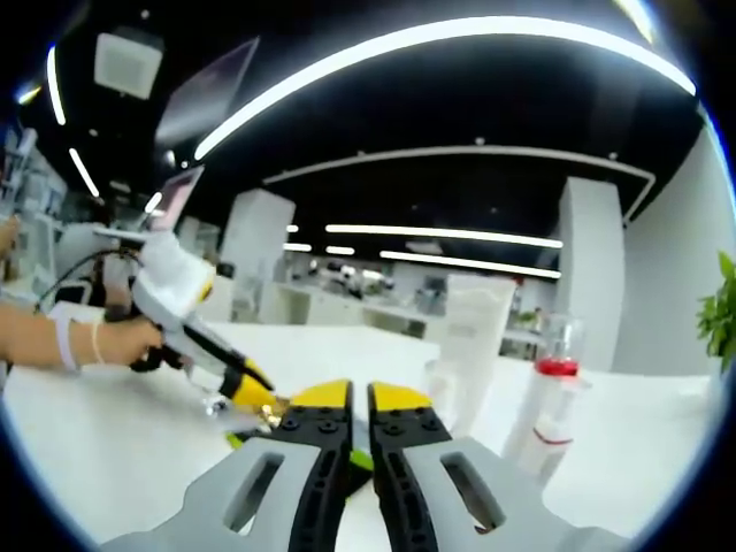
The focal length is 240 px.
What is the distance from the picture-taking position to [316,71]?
1.444m

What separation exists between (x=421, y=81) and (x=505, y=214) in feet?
8.799

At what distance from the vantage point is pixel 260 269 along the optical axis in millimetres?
4276

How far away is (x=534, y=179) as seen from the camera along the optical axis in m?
2.446

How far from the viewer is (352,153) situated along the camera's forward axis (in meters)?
3.128

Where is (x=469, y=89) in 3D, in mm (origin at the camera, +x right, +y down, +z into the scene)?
(968, -1709, 1593)

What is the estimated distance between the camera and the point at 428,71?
1.549 metres

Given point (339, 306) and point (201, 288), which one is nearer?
point (201, 288)

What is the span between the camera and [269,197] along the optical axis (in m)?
4.423

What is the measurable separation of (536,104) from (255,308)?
13.680ft

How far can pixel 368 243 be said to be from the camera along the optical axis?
476.3 cm

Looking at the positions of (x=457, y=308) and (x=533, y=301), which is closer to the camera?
(x=457, y=308)

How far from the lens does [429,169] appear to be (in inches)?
121.53

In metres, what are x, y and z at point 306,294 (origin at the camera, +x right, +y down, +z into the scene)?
(-0.752, 0.252, 3.130)

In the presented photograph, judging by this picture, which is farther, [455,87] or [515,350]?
[515,350]

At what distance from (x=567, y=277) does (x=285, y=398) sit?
287.8cm

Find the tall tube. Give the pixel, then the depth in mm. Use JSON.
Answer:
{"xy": [477, 346], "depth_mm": 174}

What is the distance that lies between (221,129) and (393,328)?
322.3 centimetres
